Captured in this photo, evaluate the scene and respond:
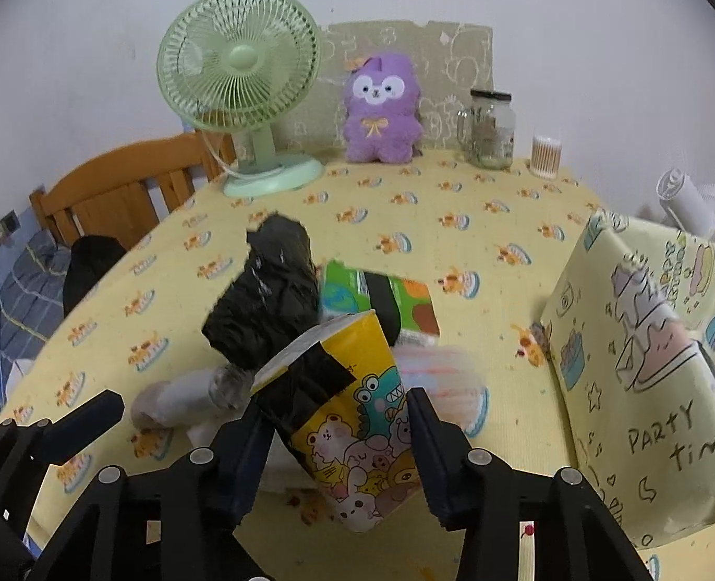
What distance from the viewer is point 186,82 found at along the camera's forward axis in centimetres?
29.8

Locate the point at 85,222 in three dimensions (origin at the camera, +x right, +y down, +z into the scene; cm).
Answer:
(-91.1, -25.3, 78.4)

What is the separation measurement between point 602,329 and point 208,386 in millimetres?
190

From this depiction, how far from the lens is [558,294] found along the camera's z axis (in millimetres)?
174

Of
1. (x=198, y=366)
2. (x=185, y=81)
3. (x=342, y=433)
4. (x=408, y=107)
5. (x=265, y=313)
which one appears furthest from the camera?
(x=408, y=107)

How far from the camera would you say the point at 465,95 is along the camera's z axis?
20.62 inches

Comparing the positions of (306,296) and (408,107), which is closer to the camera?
(306,296)

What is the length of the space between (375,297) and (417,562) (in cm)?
14.4

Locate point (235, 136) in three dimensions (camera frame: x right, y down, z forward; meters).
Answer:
(-0.271, -0.356, 0.635)

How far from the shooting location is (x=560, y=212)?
364 mm

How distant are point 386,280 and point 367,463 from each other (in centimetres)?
12.8

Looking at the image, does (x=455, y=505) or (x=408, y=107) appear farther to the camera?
(x=408, y=107)

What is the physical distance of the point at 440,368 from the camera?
161 mm

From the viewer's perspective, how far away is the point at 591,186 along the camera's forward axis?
1.871ft

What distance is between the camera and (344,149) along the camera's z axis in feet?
2.014

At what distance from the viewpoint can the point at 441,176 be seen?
465 millimetres

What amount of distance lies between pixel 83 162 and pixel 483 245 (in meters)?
1.086
